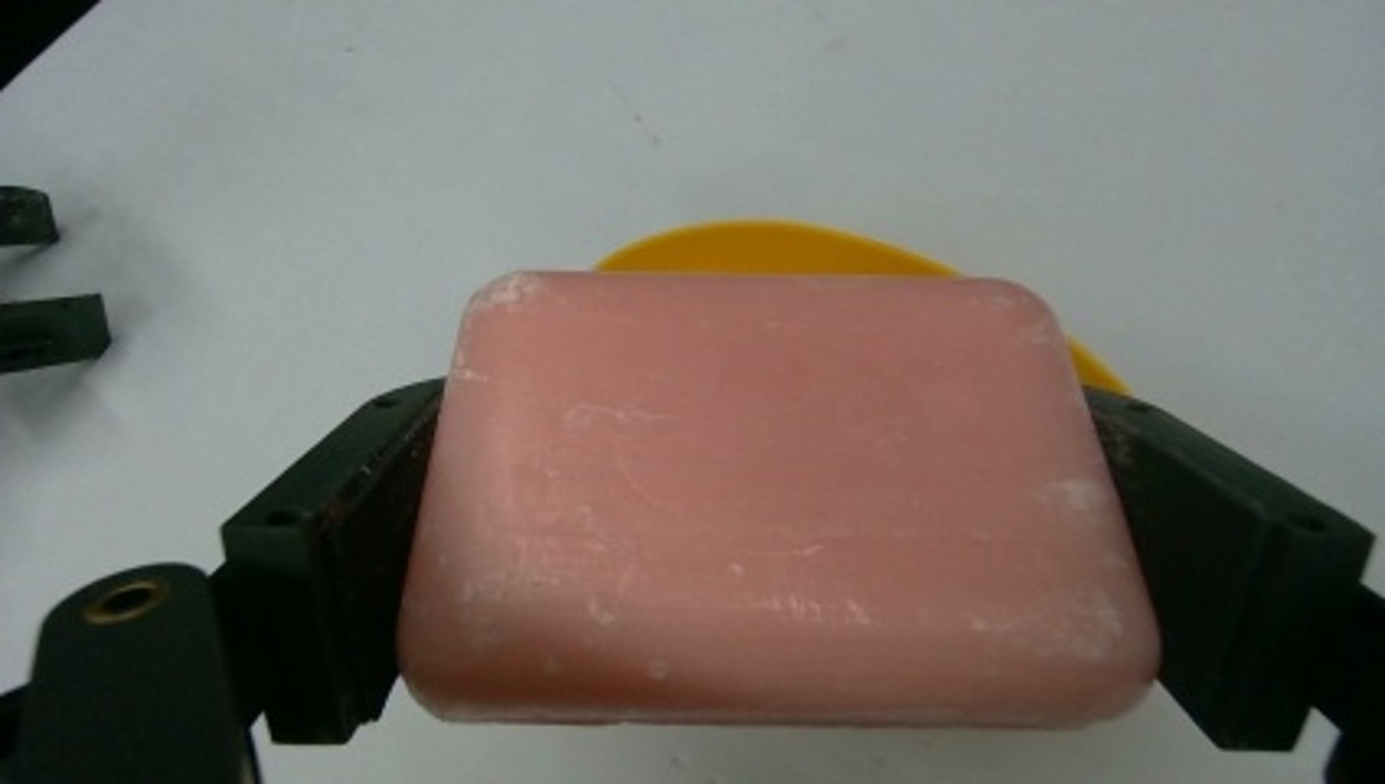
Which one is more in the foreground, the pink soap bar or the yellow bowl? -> the pink soap bar
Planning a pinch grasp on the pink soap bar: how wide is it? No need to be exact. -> 2 inches
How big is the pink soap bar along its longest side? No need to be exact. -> 3 inches
